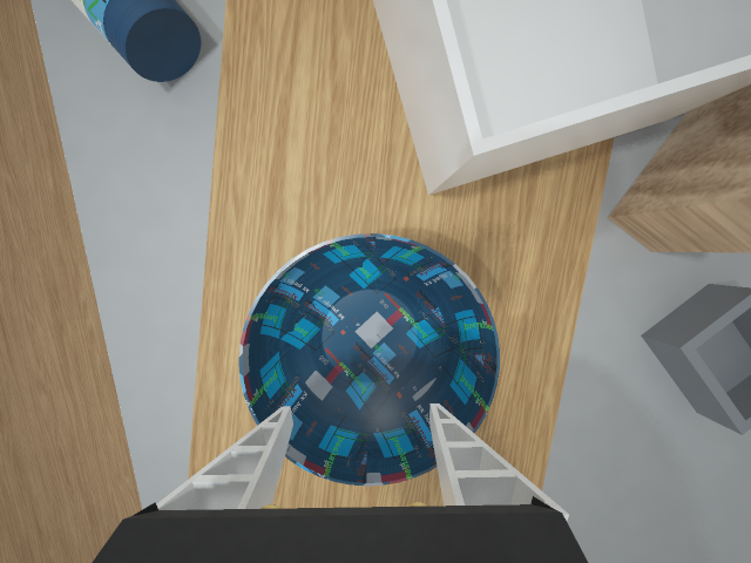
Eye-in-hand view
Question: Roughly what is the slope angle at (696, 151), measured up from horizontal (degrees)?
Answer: about 90°

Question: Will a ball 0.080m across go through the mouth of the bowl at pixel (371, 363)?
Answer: yep

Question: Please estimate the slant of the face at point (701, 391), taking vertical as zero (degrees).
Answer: about 0°

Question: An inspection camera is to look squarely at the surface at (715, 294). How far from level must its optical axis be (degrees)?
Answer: about 0°

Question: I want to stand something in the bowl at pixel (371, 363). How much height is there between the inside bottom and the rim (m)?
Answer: about 0.051m

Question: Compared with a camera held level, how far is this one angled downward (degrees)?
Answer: about 84°

